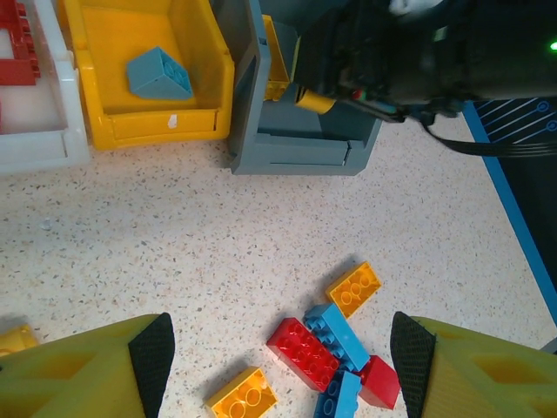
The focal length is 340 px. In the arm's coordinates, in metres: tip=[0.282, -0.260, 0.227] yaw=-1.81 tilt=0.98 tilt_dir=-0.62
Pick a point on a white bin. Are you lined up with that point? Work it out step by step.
White bin: at (39, 144)
Going straight down, the gripper lands at: (152, 344)
Offset right in the picture ≈ -0.104 m
Offset up in the picture ≈ 0.128 m
Picture right, in the arm's axes = (cos(yaw), sin(yaw)) = (cos(-1.81), sin(-1.81)) = (-0.237, -0.972)
Picture up, in the arm's axes = (-sin(yaw), cos(yaw)) = (0.972, -0.237)
Move = offset right · picture right + offset up · picture up = -0.104 · (-0.237, -0.972) + 0.128 · (0.972, -0.237) = (0.149, 0.071) m
Target = tip + move = (0.282, -0.260) + (0.149, 0.071) = (0.431, -0.189) m
Distance to move = √(0.149² + 0.071²) = 0.165 m
Lined up (within 0.02 m)? 0.165 ≥ 0.02, so no
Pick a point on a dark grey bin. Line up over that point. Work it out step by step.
Dark grey bin: at (296, 156)
Going straight down, the gripper lands at: (152, 344)
Offset right in the picture ≈ 0.099 m
Offset up in the picture ≈ 0.171 m
Picture right, in the arm's axes = (cos(yaw), sin(yaw)) = (cos(-1.81), sin(-1.81)) = (-0.237, -0.972)
Picture up, in the arm's axes = (-sin(yaw), cos(yaw)) = (0.972, -0.237)
Move = offset right · picture right + offset up · picture up = 0.099 · (-0.237, -0.972) + 0.171 · (0.972, -0.237) = (0.143, -0.137) m
Target = tip + move = (0.282, -0.260) + (0.143, -0.137) = (0.425, -0.397) m
Distance to move = √(0.143² + (-0.137)²) = 0.198 m
Lined up before moving (within 0.02 m)? 0.198 ≥ 0.02, so no
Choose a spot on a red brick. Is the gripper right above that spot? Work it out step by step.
Red brick: at (302, 353)
Going straight down, the gripper lands at: (152, 344)
Offset right in the picture ≈ 0.125 m
Offset up in the picture ≈ -0.005 m
Picture right, in the arm's axes = (cos(yaw), sin(yaw)) = (cos(-1.81), sin(-1.81)) = (-0.237, -0.972)
Picture up, in the arm's axes = (-sin(yaw), cos(yaw)) = (0.972, -0.237)
Move = offset right · picture right + offset up · picture up = 0.125 · (-0.237, -0.972) + (-0.005) · (0.972, -0.237) = (-0.034, -0.120) m
Target = tip + move = (0.282, -0.260) + (-0.034, -0.120) = (0.248, -0.380) m
Distance to move = √((-0.034)² + (-0.120)²) = 0.125 m
Lined up (within 0.02 m)? 0.125 ≥ 0.02, so no
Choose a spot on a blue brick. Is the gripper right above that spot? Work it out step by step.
Blue brick: at (158, 73)
Going straight down, the gripper lands at: (152, 344)
Offset right in the picture ≈ -0.037 m
Offset up in the picture ≈ 0.227 m
Picture right, in the arm's axes = (cos(yaw), sin(yaw)) = (cos(-1.81), sin(-1.81)) = (-0.237, -0.972)
Picture up, in the arm's axes = (-sin(yaw), cos(yaw)) = (0.972, -0.237)
Move = offset right · picture right + offset up · picture up = -0.037 · (-0.237, -0.972) + 0.227 · (0.972, -0.237) = (0.229, -0.018) m
Target = tip + move = (0.282, -0.260) + (0.229, -0.018) = (0.511, -0.278) m
Distance to move = √(0.229² + (-0.018)²) = 0.230 m
Lined up (within 0.02 m)? 0.230 ≥ 0.02, so no
